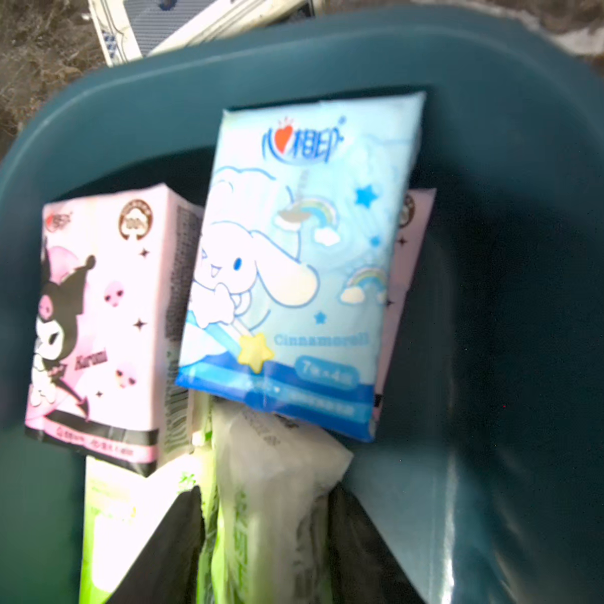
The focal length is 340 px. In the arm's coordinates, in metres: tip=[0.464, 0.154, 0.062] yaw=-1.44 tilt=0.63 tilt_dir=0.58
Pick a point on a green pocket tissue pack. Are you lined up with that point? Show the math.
Green pocket tissue pack: pixel (268, 486)
Where the gripper would land, going straight down: (262, 503)
Gap right in the picture ≈ 0.009 m
Gap up in the picture ≈ 0.012 m
Picture right, in the arm's axes = (cos(yaw), sin(yaw)) = (cos(-1.44), sin(-1.44)) = (0.130, -0.991)
Picture up, in the arm's axes = (-sin(yaw), cos(yaw)) = (0.991, 0.130)
Move = gap right × picture right + gap up × picture up = 0.009 × (0.130, -0.991) + 0.012 × (0.991, 0.130) = (0.013, -0.007) m
Target = tip + move = (0.464, 0.154) + (0.013, -0.007) = (0.477, 0.147) m
Distance to move = √(0.013² + (-0.007)²) = 0.015 m
Lined up (within 0.02 m)? 0.015 < 0.02, so yes
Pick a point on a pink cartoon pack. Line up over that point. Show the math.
Pink cartoon pack: pixel (100, 323)
Where the gripper would land, going straight down: (262, 503)
Gap right in the picture ≈ -0.043 m
Gap up in the picture ≈ 0.046 m
Picture right, in the arm's axes = (cos(yaw), sin(yaw)) = (cos(-1.44), sin(-1.44)) = (0.130, -0.991)
Picture up, in the arm's axes = (-sin(yaw), cos(yaw)) = (0.991, 0.130)
Move = gap right × picture right + gap up × picture up = -0.043 × (0.130, -0.991) + 0.046 × (0.991, 0.130) = (0.040, 0.049) m
Target = tip + move = (0.464, 0.154) + (0.040, 0.049) = (0.504, 0.203) m
Distance to move = √(0.040² + 0.049²) = 0.063 m
Lined up before the move (within 0.02 m)? 0.063 ≥ 0.02, so no
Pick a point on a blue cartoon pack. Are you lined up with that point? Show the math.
Blue cartoon pack: pixel (299, 262)
Where the gripper would land, going straight down: (262, 503)
Gap right in the picture ≈ 0.014 m
Gap up in the picture ≈ 0.060 m
Picture right, in the arm's axes = (cos(yaw), sin(yaw)) = (cos(-1.44), sin(-1.44)) = (0.130, -0.991)
Picture up, in the arm's axes = (-sin(yaw), cos(yaw)) = (0.991, 0.130)
Move = gap right × picture right + gap up × picture up = 0.014 × (0.130, -0.991) + 0.060 × (0.991, 0.130) = (0.061, -0.006) m
Target = tip + move = (0.464, 0.154) + (0.061, -0.006) = (0.525, 0.148) m
Distance to move = √(0.061² + (-0.006)²) = 0.061 m
Lined up (within 0.02 m)? 0.061 ≥ 0.02, so no
